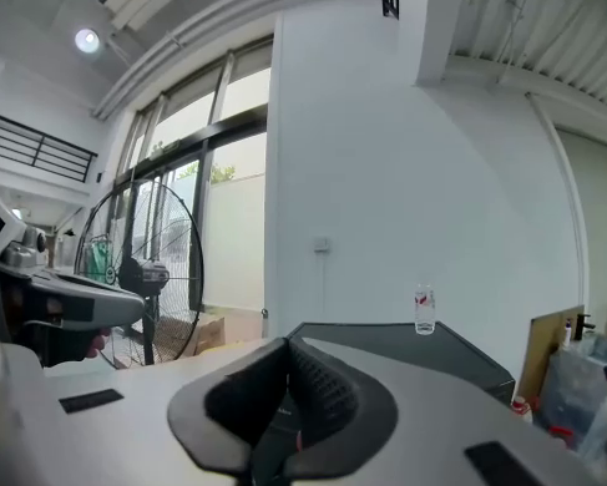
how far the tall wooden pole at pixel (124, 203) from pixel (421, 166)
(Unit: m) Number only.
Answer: No tall wooden pole in this image
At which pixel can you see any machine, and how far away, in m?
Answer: (409, 339), 0.548 m
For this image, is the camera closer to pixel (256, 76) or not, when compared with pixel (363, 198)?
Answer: No
